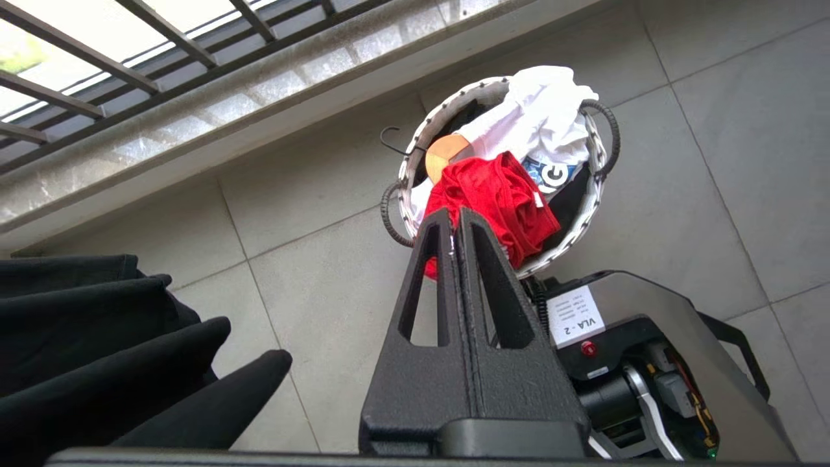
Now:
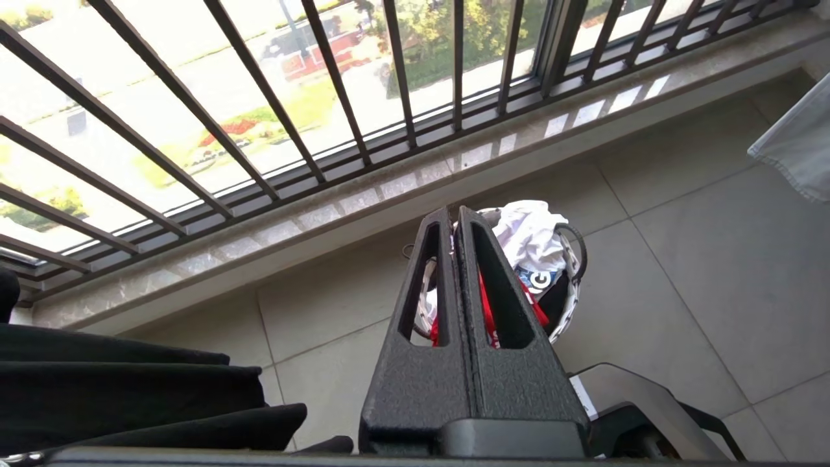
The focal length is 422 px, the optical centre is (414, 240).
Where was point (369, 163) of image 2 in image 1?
[333, 12]
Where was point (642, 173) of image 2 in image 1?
[696, 22]
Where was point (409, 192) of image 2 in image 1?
[390, 52]
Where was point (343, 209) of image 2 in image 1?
[308, 77]
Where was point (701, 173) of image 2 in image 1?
[775, 20]
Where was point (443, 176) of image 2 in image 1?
[435, 30]
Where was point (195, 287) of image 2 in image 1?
[137, 180]
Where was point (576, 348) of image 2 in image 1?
[585, 243]
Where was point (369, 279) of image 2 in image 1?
[348, 163]
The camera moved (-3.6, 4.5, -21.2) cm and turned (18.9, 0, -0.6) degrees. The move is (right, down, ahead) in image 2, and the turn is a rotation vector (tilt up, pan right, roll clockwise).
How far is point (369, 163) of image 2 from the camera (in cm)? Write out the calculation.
In image 1: (333, 12)
Lens distortion: small
Corrected for the turn = (333, 12) rotated by (-18.9, 0, 0.6) degrees = (343, 169)
Parallax in x = 343 − 369 = -26 px
Pixels from centre = 343 − 414 = -71 px
Depth = (focal length × move right − pixels from centre × move ahead) ÷ parallax = (422 × (-3.6) − (-71) × (-21.2)) ÷ (-26) = (-1519.2 − 1505.2) ÷ (-26) = -3024.4 ÷ (-26) = 116.3 cm
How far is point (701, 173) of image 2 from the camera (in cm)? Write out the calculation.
In image 1: (775, 20)
Lens distortion: small
Corrected for the turn = (775, 20) rotated by (-18.9, 0, 0.6) degrees = (740, 179)
Parallax in x = 740 − 701 = 39 px
Pixels from centre = 740 − 414 = 326 px
Depth = (focal length × move right − pixels from centre × move ahead) ÷ parallax = (422 × (-3.6) − 326 × (-21.2)) ÷ 39 = (-1519.2 − (-6911.2)) ÷ 39 = 5392 ÷ 39 = 138.3 cm
